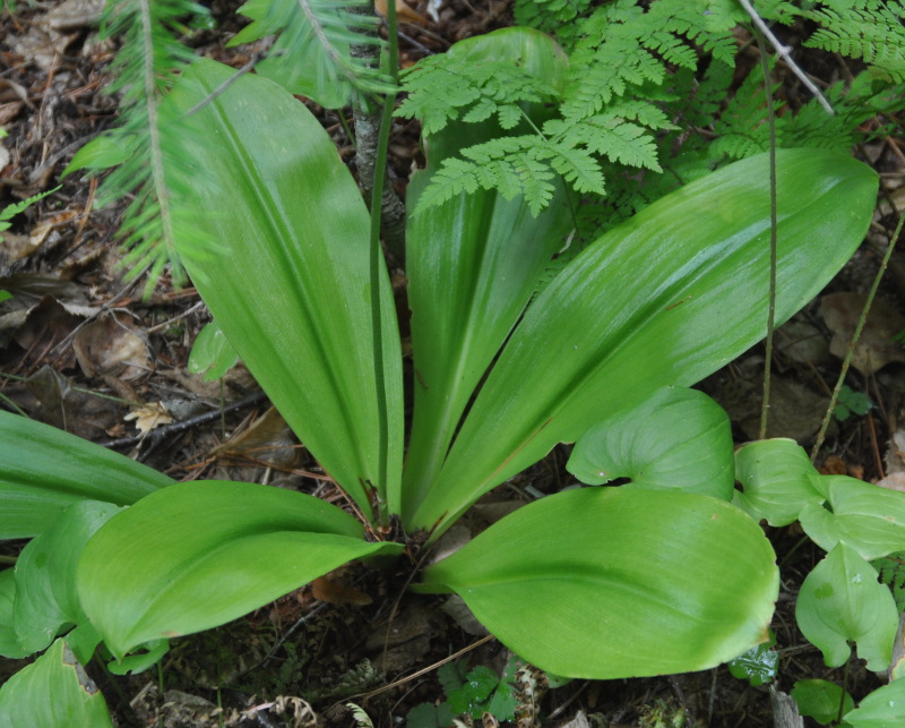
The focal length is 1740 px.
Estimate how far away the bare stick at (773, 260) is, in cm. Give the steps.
Endpoints: (763, 36), (765, 437)
Real span ≈ 17.4 cm
Span in the image = √((765 - 763)² + (437 - 36)²) = 401 px
Depth = focal length · real span / span in the image = 1740 · 17.4 / 401 = 75.5 cm
